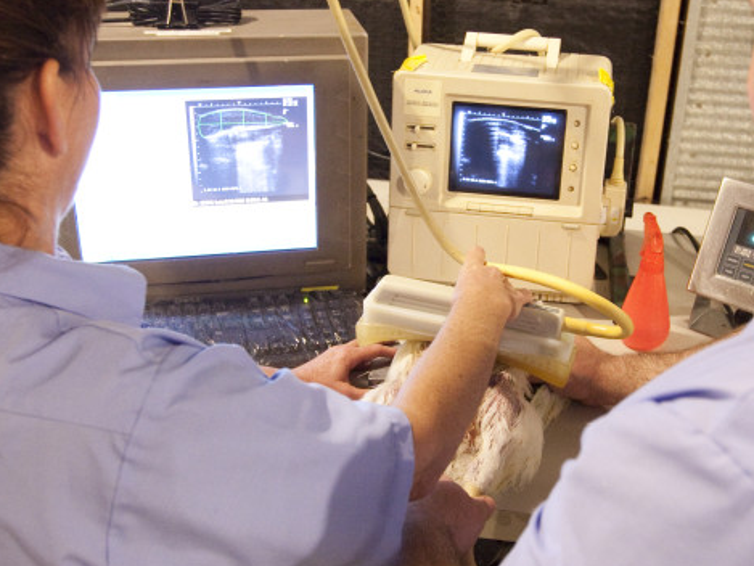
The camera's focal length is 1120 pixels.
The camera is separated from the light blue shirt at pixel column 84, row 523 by 0.8 m.
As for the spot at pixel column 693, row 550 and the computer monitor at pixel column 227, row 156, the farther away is the computer monitor at pixel column 227, row 156.
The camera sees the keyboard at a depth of 1.5 m.
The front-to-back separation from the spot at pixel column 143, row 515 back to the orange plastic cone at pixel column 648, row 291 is 0.7 m.
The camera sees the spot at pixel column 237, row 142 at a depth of 1.5 m.
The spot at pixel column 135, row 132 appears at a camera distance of 1.5 m.
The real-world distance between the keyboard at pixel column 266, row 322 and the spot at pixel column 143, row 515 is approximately 0.7 m.
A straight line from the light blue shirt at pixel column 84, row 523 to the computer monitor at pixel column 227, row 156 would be 0.8 m long.
